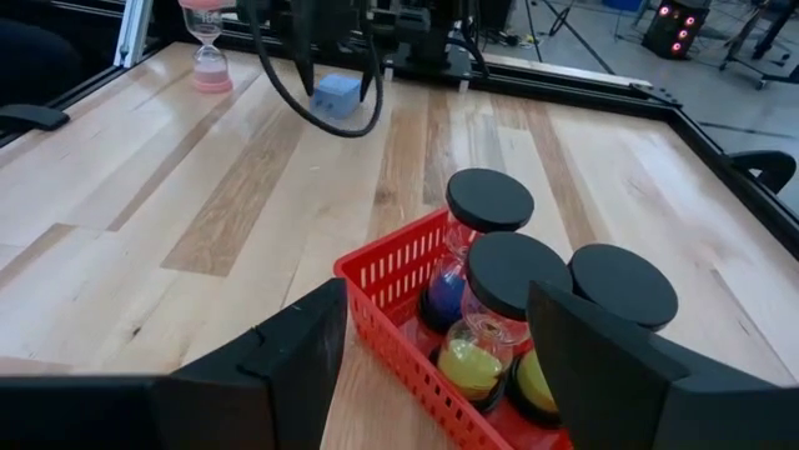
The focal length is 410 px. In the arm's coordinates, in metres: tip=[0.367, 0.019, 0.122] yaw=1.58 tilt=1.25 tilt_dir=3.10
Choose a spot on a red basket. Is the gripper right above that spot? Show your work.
Red basket: at (383, 269)
Where the gripper would land: below the image
Offset right in the image ≈ -0.007 m
Offset up in the image ≈ 0.104 m
Image right, in the arm's axes = (cos(yaw), sin(yaw)) = (cos(1.58), sin(1.58)) = (-0.009, 1.000)
Image up, in the arm's axes = (-sin(yaw), cos(yaw)) = (-1.000, -0.009)
Move = offset right × image right + offset up × image up = -0.007 × (-0.009, 1.000) + 0.104 × (-1.000, -0.009) = (-0.104, -0.008) m
Target = tip + move = (0.367, 0.019) + (-0.104, -0.008) = (0.263, 0.011) m
Length of the move = √((-0.104)² + (-0.008)²) = 0.104 m
Lined up (within 0.02 m)? 0.104 ≥ 0.02, so no
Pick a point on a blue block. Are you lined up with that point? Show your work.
Blue block: at (337, 94)
Where the gripper would land: below the image
Offset right in the image ≈ -0.067 m
Offset up in the image ≈ 0.367 m
Image right, in the arm's axes = (cos(yaw), sin(yaw)) = (cos(1.58), sin(1.58)) = (-0.009, 1.000)
Image up, in the arm's axes = (-sin(yaw), cos(yaw)) = (-1.000, -0.009)
Move = offset right × image right + offset up × image up = -0.067 × (-0.009, 1.000) + 0.367 × (-1.000, -0.009) = (-0.366, -0.070) m
Target = tip + move = (0.367, 0.019) + (-0.366, -0.070) = (0.001, -0.051) m
Length of the move = √((-0.366)² + (-0.070)²) = 0.373 m
Lined up (within 0.02 m)? 0.373 ≥ 0.02, so no
